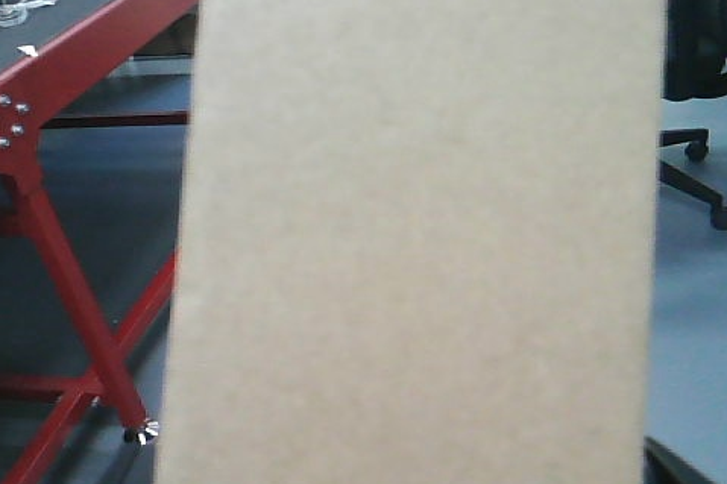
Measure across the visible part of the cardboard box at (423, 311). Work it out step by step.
Physical size ≈ 4.8 cm
Edge pixels: (175, 299), (648, 323)
Size in pixels = √((648 − 175)² + (323 − 299)²) = 474 px
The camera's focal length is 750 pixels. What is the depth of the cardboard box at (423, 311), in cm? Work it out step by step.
Distance = focal length × physical size / size in pixels = 750 × 4.8 / 474 = 7.6 cm
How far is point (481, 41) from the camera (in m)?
0.08
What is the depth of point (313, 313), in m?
0.08
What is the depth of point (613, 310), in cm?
7.7
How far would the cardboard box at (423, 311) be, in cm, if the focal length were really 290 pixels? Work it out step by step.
Distance = focal length × physical size / size in pixels = 290 × 4.8 / 474 = 2.9 cm
